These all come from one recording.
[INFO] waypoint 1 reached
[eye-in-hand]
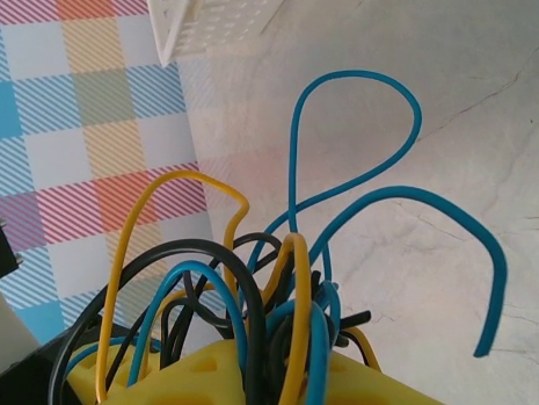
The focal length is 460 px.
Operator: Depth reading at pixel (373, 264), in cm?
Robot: The depth is 27.9 cm.
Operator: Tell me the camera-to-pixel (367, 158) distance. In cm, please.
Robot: The camera is 26.3 cm from pixel (367, 158).
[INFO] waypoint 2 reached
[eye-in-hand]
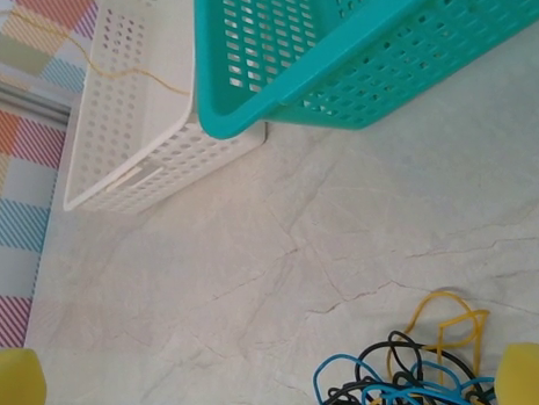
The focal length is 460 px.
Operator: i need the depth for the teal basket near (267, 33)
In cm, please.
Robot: 31.6 cm.
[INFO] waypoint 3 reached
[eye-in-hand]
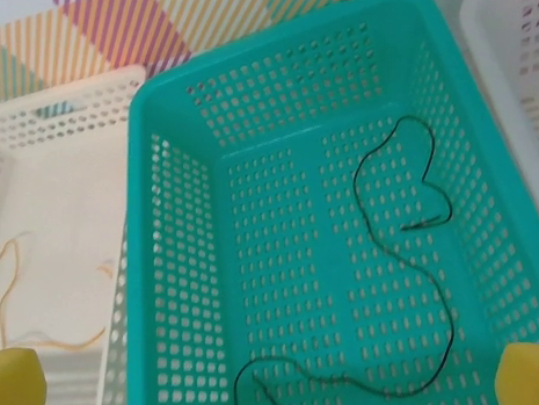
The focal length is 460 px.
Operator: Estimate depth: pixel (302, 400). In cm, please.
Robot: That's 34.9 cm.
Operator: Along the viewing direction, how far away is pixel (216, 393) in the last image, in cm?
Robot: Its depth is about 34.4 cm.
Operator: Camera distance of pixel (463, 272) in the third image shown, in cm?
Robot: That's 34.4 cm.
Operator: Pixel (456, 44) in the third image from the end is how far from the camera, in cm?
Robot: 18.4 cm from the camera.
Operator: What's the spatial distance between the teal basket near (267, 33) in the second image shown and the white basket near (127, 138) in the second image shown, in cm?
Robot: ~30.8 cm
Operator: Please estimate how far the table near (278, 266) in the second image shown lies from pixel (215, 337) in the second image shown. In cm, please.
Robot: Approximately 8.9 cm.
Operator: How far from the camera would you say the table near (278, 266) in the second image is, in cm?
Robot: I'd estimate 33.7 cm.
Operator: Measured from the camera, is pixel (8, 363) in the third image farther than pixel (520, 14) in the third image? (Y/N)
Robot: N.
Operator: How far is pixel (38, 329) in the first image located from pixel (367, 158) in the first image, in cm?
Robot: Best guess: 62.6 cm.
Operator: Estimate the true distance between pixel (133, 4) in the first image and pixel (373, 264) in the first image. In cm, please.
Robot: Roughly 67.4 cm in a straight line.
